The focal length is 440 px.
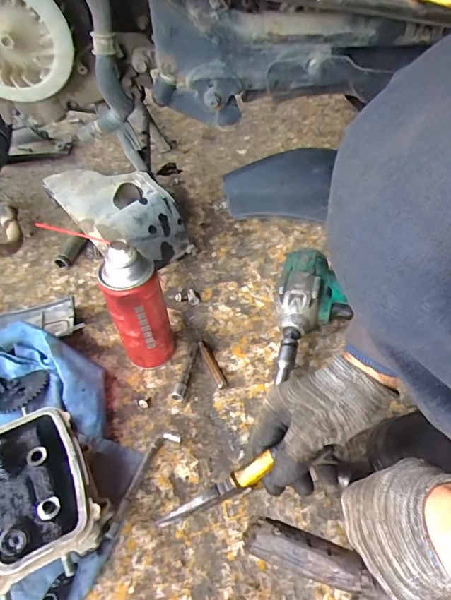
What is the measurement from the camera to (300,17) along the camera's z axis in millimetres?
461

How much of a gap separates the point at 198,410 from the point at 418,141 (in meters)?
0.412

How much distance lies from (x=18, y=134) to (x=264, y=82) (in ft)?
1.947

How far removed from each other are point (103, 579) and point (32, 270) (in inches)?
17.18

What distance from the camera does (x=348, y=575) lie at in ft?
1.141

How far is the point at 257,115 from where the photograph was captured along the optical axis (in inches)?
37.46

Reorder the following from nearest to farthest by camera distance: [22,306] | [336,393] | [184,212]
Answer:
[336,393], [22,306], [184,212]

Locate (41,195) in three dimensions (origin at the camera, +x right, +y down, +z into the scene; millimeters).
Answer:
(-331, -189, 789)

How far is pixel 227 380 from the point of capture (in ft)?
1.708

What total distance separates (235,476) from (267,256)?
369 millimetres

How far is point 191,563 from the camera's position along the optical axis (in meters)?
0.396

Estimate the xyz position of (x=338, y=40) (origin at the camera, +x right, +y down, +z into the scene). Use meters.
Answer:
(0.126, -0.289, 0.488)

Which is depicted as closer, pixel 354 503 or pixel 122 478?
pixel 354 503

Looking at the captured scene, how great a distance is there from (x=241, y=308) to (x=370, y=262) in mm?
430

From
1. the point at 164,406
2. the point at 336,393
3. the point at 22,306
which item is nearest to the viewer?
the point at 336,393

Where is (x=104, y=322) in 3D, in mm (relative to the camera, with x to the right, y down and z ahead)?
(-163, 31, 589)

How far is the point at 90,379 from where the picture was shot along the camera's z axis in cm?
50.0

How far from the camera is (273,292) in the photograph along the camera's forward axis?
2.007 feet

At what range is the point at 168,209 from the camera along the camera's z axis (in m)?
0.607

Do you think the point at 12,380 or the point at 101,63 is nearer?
the point at 101,63

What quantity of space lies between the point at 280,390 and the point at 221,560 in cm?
16.9

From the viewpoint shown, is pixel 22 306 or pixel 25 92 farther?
pixel 22 306

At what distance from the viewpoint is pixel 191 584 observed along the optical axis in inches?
15.19
